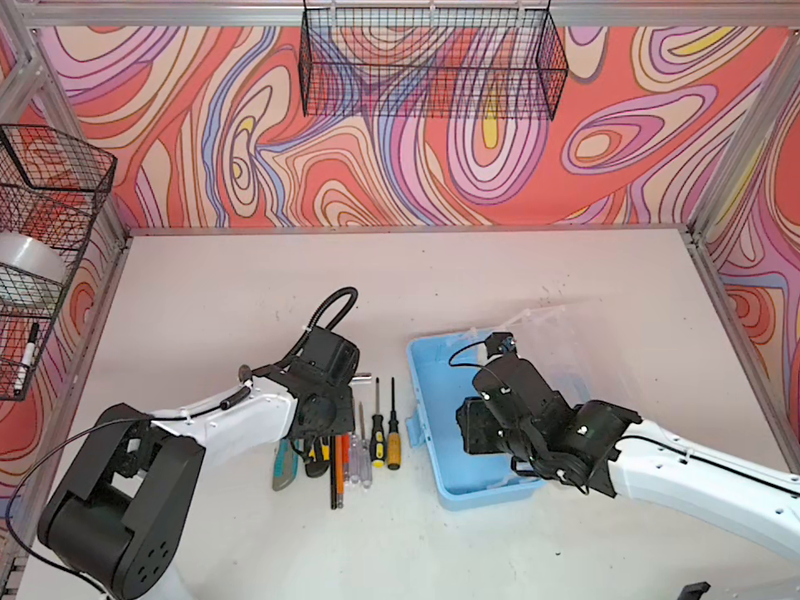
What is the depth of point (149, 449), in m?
0.511
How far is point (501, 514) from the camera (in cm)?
86.5
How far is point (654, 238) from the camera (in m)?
1.271
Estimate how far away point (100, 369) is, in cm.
104.1
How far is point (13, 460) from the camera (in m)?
0.917
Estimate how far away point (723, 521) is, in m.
0.504
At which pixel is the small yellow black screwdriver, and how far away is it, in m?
(378, 421), 0.957 m
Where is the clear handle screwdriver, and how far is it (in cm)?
(361, 451), 92.5 cm
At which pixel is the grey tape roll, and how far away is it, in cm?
(12, 270), 70.7 cm
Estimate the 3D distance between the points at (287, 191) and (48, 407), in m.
0.571
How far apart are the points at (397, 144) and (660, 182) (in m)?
0.528
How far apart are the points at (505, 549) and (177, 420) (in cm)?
53.0
